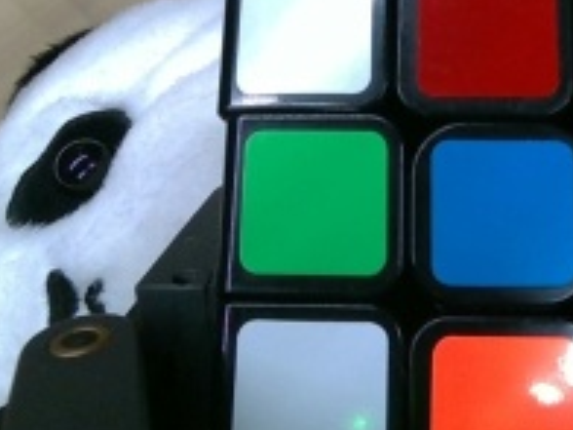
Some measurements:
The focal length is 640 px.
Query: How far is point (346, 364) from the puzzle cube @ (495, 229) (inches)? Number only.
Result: 0.8
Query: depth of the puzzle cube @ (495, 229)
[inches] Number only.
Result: 2.5
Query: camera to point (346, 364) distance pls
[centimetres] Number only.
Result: 6.8
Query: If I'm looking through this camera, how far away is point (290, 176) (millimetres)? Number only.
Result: 72
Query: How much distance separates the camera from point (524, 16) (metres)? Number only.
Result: 0.068
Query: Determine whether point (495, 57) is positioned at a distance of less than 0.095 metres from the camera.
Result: yes
